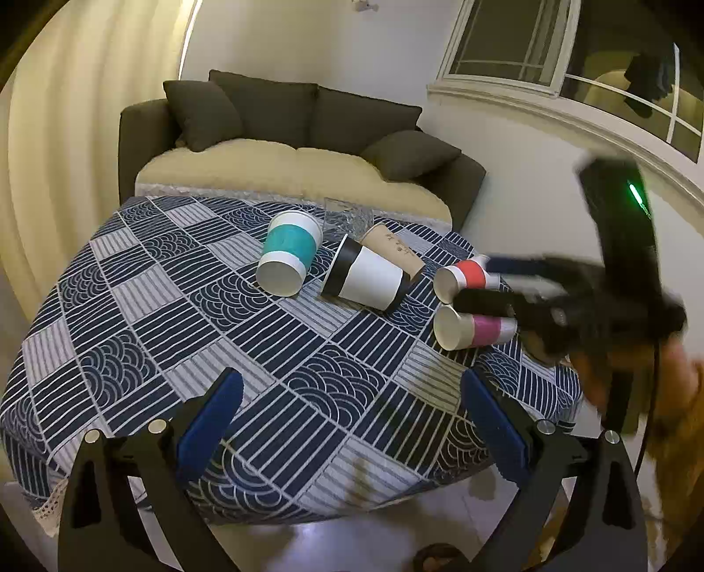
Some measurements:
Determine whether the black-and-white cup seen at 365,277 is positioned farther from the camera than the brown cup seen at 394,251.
No.
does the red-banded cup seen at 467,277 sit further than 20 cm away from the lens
Yes.
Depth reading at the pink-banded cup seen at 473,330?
Approximately 28.3 cm.
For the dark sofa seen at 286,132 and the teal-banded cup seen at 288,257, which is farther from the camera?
The dark sofa.
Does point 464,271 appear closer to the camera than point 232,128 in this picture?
Yes.
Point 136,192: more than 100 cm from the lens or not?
No.
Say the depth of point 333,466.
Approximately 17.5 cm.
